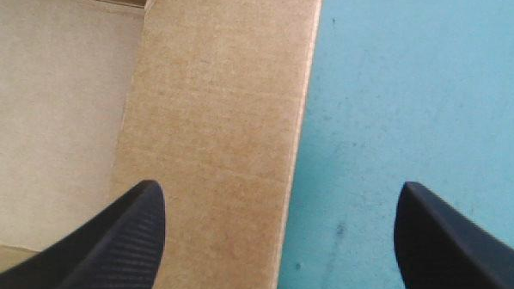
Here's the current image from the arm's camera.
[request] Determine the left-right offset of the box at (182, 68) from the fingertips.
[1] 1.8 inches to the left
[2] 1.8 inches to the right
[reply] 1
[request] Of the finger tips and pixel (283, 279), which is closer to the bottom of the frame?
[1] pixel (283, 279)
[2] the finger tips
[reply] 1
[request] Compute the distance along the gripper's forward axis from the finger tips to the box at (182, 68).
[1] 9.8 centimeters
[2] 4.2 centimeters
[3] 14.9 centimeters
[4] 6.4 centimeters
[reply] 1
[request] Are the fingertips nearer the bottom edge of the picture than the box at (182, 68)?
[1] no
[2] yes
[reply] 2
